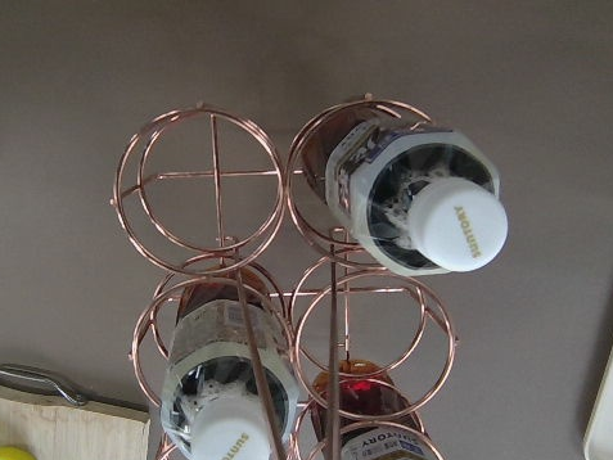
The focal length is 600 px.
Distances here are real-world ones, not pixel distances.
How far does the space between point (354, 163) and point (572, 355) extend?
30.8 cm

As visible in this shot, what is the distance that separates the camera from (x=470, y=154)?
0.263 m

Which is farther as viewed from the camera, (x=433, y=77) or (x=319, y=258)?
(x=319, y=258)

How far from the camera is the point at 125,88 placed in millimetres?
457

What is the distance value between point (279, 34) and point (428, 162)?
0.736 feet

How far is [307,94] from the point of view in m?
0.452

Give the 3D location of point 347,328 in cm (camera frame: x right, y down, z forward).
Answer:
(3.4, 8.2, 49.6)

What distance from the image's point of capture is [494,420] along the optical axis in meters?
0.519

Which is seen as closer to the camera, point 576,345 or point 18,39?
point 18,39

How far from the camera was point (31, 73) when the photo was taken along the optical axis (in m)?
0.458

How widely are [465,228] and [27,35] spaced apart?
377 mm

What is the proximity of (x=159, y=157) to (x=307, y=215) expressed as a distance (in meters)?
0.126

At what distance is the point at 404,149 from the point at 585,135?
0.799 ft

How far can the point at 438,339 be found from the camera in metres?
0.501

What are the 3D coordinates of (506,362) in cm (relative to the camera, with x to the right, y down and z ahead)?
(16.6, 11.1, 50.3)

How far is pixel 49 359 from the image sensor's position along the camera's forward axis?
0.528 m

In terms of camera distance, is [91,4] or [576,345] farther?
[576,345]

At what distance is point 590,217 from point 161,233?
0.335m

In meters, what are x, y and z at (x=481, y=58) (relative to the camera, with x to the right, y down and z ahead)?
(0.123, -0.121, 0.440)

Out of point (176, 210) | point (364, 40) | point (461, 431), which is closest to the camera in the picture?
point (364, 40)

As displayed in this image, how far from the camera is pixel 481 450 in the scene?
528 mm

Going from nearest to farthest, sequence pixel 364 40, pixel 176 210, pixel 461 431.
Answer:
pixel 364 40, pixel 176 210, pixel 461 431

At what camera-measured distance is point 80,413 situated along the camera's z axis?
1.720 ft
